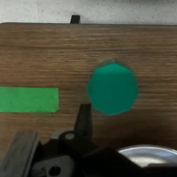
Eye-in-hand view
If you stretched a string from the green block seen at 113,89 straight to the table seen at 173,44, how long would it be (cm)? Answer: 7.9 cm
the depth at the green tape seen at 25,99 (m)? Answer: 0.224 m
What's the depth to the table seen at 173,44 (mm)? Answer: 214 mm
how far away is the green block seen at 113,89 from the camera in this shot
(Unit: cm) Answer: 17.2 cm
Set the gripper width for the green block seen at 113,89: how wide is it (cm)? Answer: 3.6 cm
